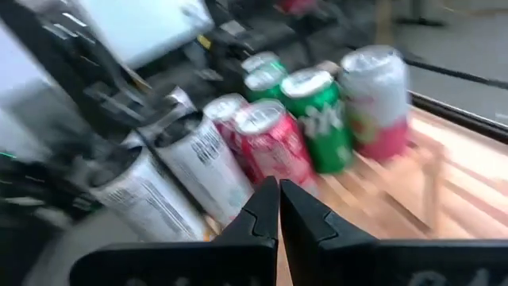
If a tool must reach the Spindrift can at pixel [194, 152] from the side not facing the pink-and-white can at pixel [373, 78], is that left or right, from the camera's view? left
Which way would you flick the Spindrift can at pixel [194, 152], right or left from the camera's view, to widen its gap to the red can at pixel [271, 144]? left
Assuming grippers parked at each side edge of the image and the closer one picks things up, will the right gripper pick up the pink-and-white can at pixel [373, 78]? yes
